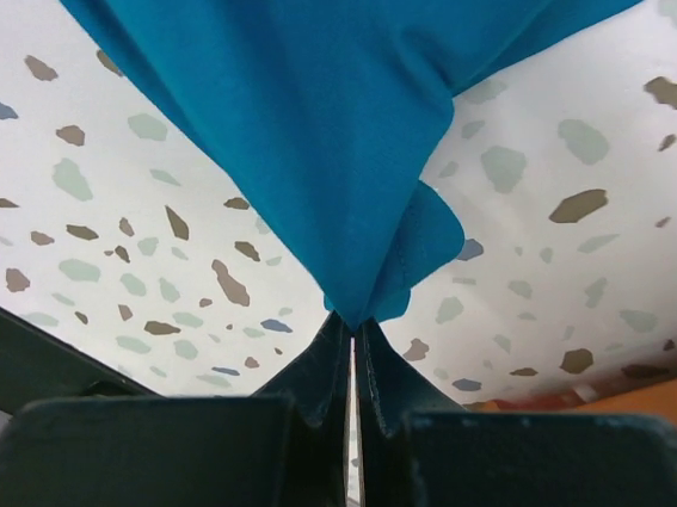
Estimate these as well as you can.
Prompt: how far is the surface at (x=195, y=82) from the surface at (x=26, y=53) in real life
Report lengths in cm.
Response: 6.1 cm.

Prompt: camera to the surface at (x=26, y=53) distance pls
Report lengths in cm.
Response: 15.9 cm.

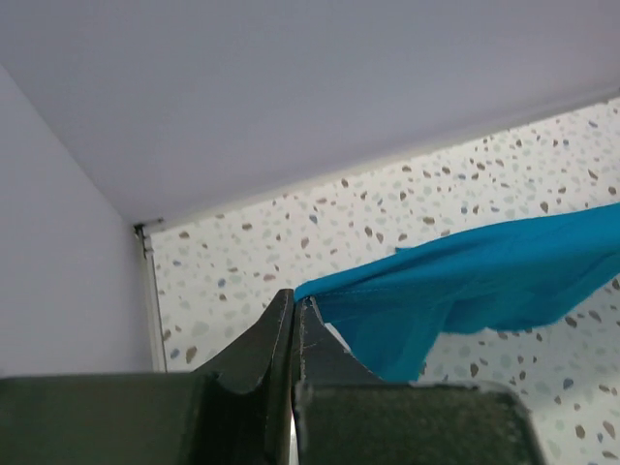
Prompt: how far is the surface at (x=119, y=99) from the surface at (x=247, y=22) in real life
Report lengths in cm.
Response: 20.3 cm.

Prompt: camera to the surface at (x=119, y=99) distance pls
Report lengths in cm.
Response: 51.3 cm.

